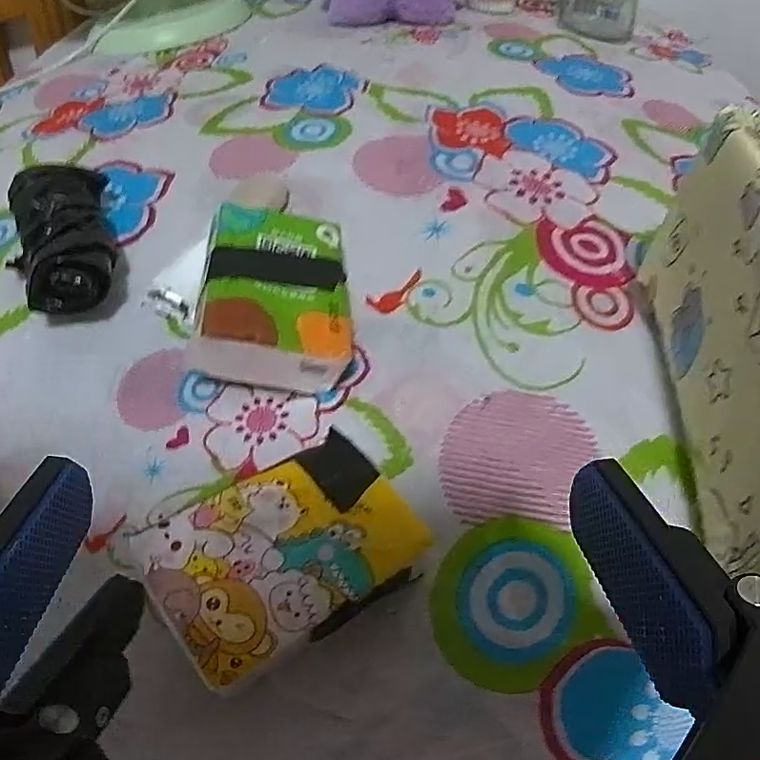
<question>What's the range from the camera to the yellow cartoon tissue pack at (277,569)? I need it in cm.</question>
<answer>14.3 centimetres, roughly.</answer>
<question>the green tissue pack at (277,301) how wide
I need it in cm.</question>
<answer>That'd be about 5.6 centimetres.</answer>
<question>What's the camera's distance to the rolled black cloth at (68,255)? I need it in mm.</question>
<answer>About 234 millimetres.</answer>
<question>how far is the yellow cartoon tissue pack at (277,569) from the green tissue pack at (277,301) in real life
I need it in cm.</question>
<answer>About 9.6 centimetres, straight-line.</answer>
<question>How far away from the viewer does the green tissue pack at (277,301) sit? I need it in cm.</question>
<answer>Close to 20.9 centimetres.</answer>
